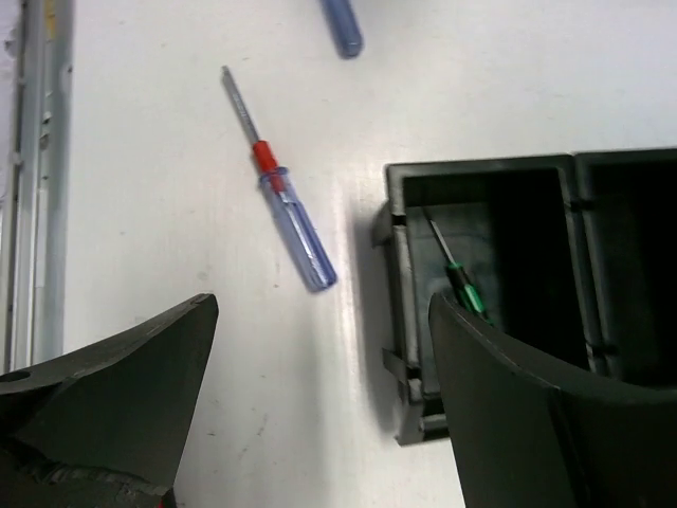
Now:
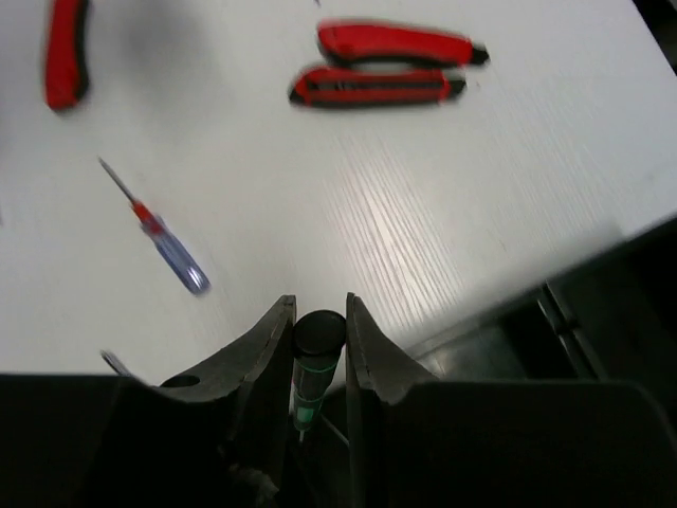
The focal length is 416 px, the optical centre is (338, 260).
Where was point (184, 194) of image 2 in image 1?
out of view
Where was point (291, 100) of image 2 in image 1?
out of view
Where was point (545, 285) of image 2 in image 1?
out of view
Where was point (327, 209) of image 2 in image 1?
[504, 34]
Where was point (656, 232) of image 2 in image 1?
out of view
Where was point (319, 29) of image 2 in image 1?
out of view
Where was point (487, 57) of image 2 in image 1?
out of view
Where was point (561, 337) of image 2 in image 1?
out of view
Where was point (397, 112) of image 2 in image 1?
out of view
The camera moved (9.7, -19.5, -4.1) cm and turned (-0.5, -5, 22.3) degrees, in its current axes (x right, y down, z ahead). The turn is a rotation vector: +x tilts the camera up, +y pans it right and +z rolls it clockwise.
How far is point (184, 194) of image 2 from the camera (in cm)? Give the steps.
Same point in image 1: out of view, so can't triangulate
Depth ≈ 39.1 cm
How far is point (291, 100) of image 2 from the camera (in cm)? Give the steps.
Same point in image 1: out of view, so can't triangulate
Depth ≈ 39.1 cm
